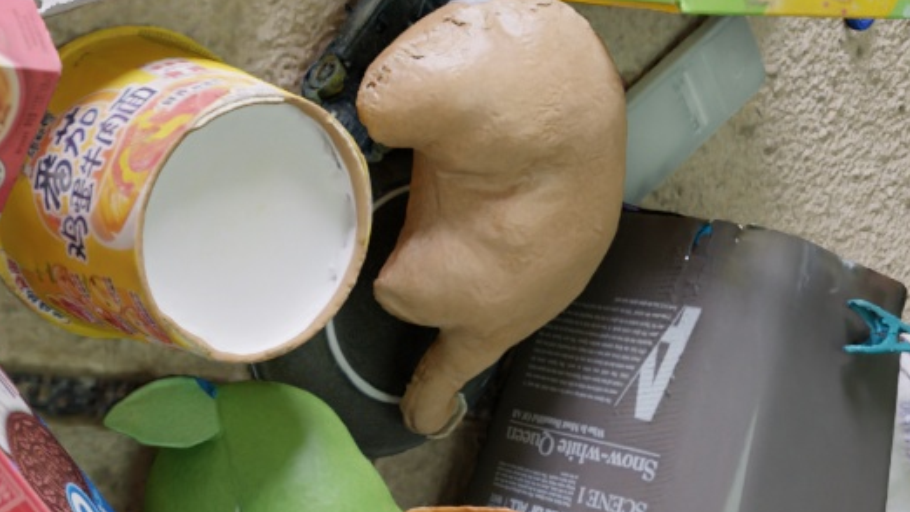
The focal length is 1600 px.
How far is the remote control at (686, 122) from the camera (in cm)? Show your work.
Opposite edges: (746, 19), (626, 202)
True size across the line of sight ≈ 12.3 cm
Size in the image = √((746 − 626)² + (202 − 19)²) = 219 px
Distance = focal length × true size ÷ size in the image = 1600 × 12.3 ÷ 219 = 89.9 cm
